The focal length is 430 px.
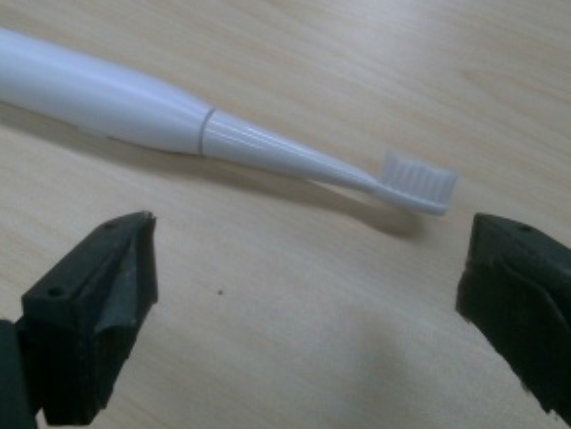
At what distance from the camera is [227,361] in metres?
0.13

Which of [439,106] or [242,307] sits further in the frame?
[439,106]

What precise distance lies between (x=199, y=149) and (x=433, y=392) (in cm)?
11.2

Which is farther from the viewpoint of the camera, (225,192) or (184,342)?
(225,192)

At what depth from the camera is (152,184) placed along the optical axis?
15.1 centimetres

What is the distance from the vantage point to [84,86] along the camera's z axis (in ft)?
0.49

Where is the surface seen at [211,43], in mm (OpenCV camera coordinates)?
(-32, -74, 180)

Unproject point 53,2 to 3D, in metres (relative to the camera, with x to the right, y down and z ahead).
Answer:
(-0.104, -0.095, 0.184)

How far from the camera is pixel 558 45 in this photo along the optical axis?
0.670ft

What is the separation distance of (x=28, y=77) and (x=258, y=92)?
8.6 cm

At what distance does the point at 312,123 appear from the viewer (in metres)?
0.17

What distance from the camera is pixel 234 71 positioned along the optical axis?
17.5 cm

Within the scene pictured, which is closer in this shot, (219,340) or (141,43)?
(219,340)

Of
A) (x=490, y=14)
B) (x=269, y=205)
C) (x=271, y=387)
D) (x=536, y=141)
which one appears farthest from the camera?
(x=490, y=14)

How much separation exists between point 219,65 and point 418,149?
88 mm

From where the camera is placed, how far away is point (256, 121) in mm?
164

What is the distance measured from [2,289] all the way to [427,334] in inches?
5.33

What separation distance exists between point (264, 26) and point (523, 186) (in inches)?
5.00

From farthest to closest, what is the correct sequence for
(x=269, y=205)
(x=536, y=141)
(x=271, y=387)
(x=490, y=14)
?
(x=490, y=14) > (x=536, y=141) > (x=269, y=205) > (x=271, y=387)

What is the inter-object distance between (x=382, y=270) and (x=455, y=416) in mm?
48

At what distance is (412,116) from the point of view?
0.18 metres

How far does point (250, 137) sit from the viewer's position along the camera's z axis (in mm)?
151

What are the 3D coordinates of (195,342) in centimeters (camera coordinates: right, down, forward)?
(-2.8, 3.9, 13.0)
